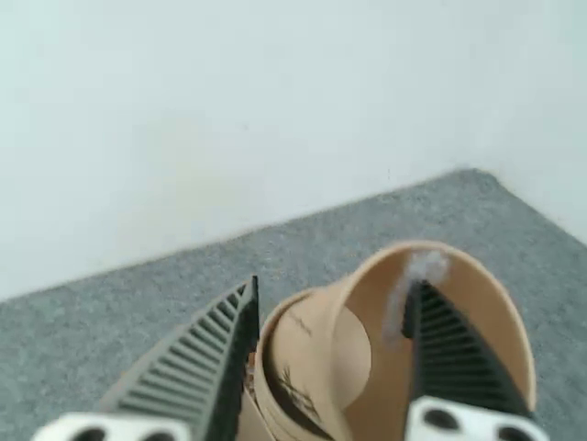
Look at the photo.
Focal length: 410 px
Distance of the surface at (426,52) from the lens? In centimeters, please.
Approx. 48.9 cm.

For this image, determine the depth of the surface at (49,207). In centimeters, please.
Approx. 36.7 cm.

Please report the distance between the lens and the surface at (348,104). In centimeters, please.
Approx. 47.5 cm.

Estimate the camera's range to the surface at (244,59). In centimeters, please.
Approx. 37.7 cm.

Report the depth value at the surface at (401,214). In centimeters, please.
Approx. 57.2 cm.

